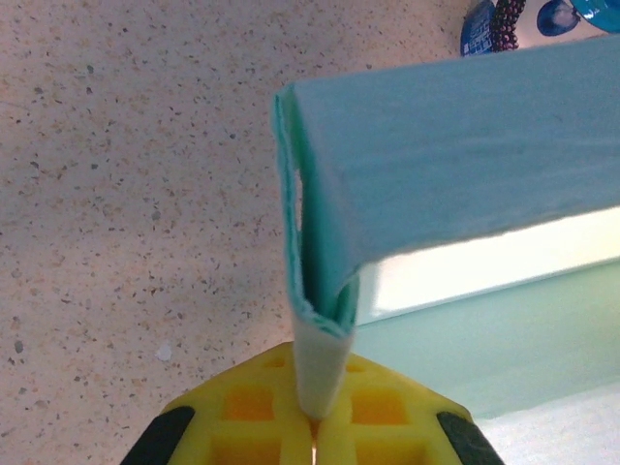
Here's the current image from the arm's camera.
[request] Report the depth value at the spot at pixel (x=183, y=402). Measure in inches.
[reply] ~2.6 inches
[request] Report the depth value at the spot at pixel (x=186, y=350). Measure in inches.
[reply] ~7.8 inches
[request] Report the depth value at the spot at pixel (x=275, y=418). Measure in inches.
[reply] ~2.4 inches
